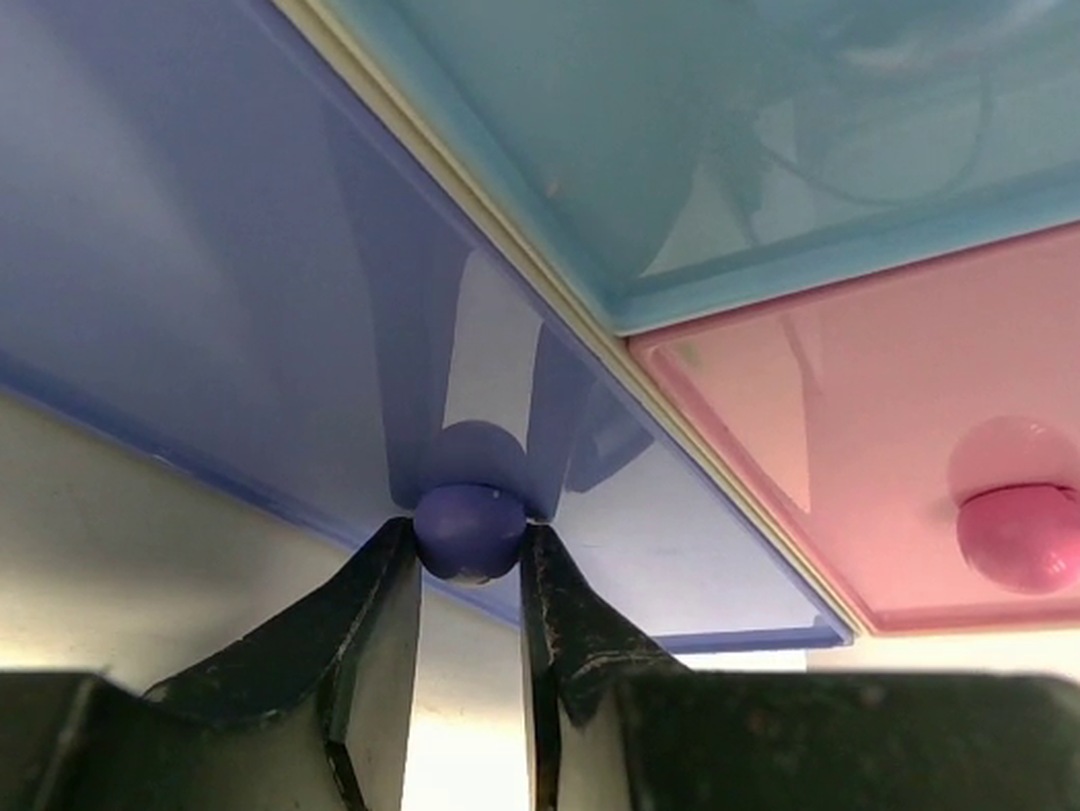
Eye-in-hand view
In this image, is the knob near (472,527) narrower than 3 centimeters? Return JSON.
=> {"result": true}
What's the distance to the knob near (472,527) from the camera position (centimetres)? No need to be exact. Return JSON.
=> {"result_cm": 13}
